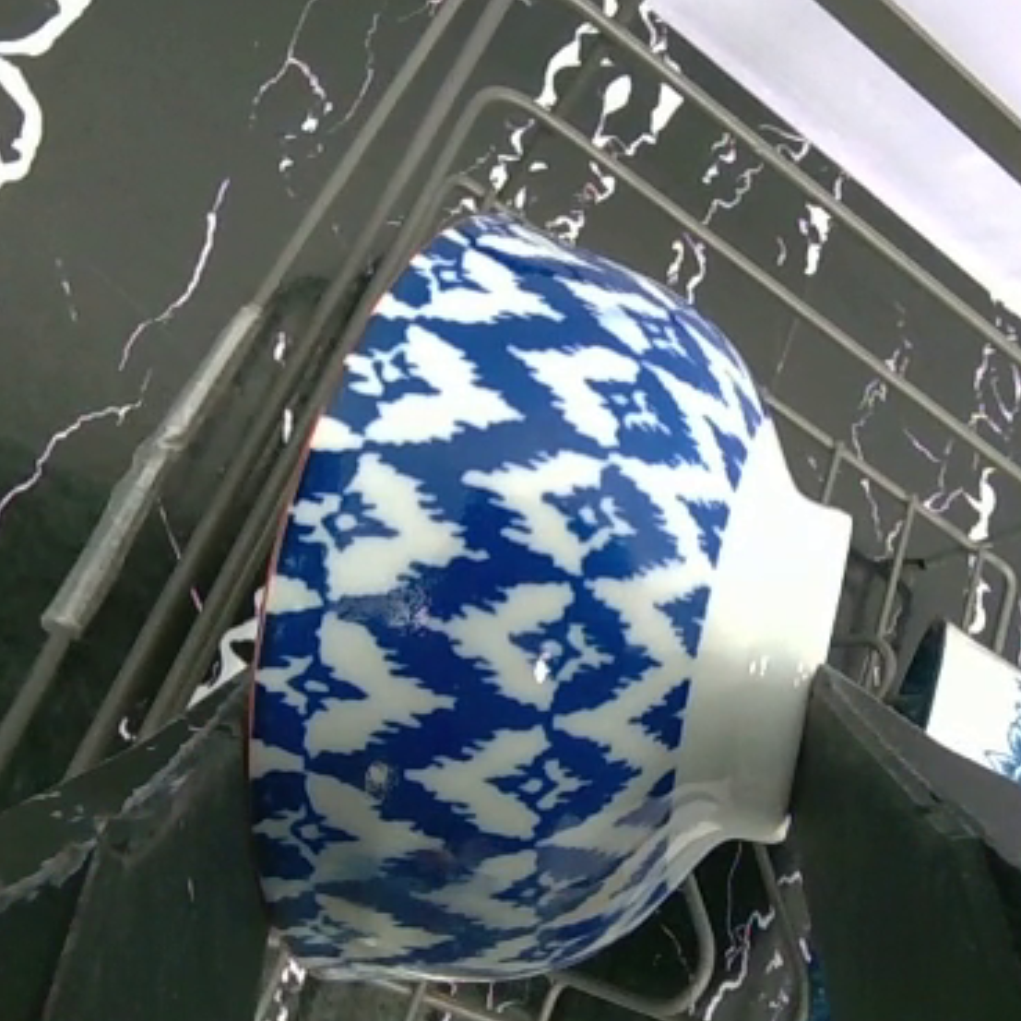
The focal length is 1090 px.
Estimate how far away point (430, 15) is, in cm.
29.0
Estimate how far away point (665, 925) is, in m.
0.279
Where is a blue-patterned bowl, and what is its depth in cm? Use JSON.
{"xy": [552, 604], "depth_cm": 11.7}
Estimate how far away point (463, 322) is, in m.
0.127
